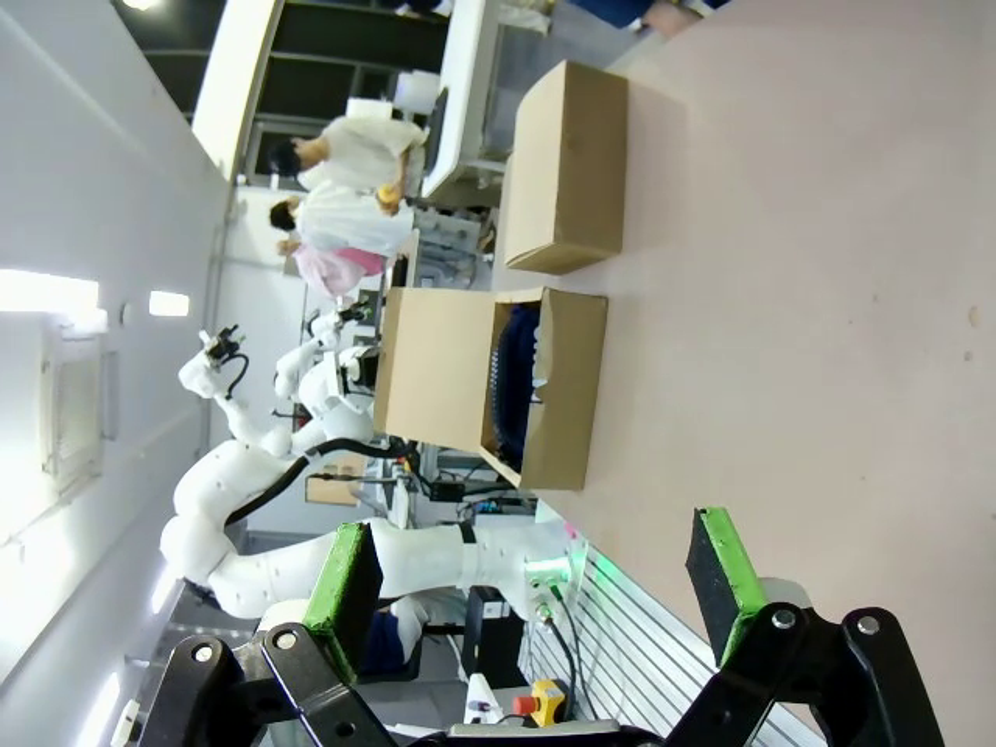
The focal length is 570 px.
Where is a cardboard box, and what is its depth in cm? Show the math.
Position in the image: (441, 333)
Edges: (479, 453), (498, 294)
Size in the image = √((498 - 479)² + (453 - 294)²) = 160 px
Real size ≈ 23.2 cm
Distance from the camera = focal length × real size / size in the image = 570 × 23.2 / 160 = 82.7 cm
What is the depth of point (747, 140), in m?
0.435
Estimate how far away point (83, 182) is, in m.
2.113
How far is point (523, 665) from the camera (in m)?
1.150
